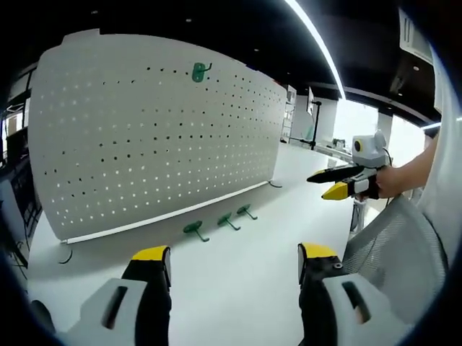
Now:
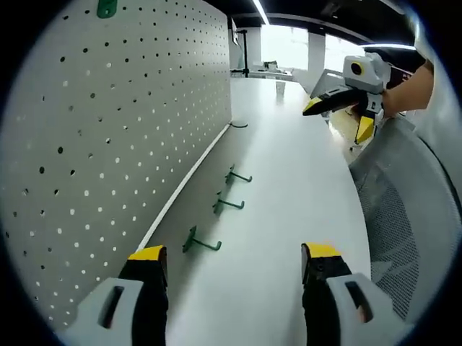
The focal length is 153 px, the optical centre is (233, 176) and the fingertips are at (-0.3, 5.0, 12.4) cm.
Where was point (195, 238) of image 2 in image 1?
[196, 230]
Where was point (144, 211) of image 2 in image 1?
[167, 201]
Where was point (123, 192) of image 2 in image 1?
[161, 182]
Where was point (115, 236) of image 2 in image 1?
[141, 200]
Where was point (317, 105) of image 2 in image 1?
[320, 175]
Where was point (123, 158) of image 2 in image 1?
[172, 165]
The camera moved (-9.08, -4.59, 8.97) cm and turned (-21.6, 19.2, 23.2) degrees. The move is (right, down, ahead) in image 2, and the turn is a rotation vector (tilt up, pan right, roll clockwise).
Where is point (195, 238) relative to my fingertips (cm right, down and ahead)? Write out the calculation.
In image 1: (196, 230)
Lens distortion: small
With the camera's turn undone = (196, 230) rotated by (21.6, -19.2, -23.2) degrees = (156, 195)
Parallax in y = 195 - 238 = -43 px
Pixels from centre = 195 - 176 = 19 px
Depth = (focal length · move down - pixels from centre · move ahead) / parallax = (153 · (-4.59) - 19 · 8.97) / (-43) = (-702.27 - 170.43) / (-43) = -872.7 / (-43) = 20.3 cm
Right of the camera ≈ -5.4 cm
Down from the camera ≈ 9.1 cm
Offset = (right, down, depth) - fingertips = (-5.4, 9.1, 20.3) - (-0.3, 5.0, 12.4) = (-5.1, 4.1, 7.9) cm
Between the fingers? no
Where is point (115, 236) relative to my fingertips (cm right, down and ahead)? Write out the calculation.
In image 1: (141, 200)
Lens distortion: too large to triangulate
Estimated depth ≈ 13.6 cm
Right of the camera ≈ -14.4 cm
Down from the camera ≈ 7.4 cm
Offset = (right, down, depth) - fingertips = (-14.4, 7.4, 13.6) - (-0.3, 5.0, 12.4) = (-14.1, 2.4, 1.2) cm
Between the fingers? no
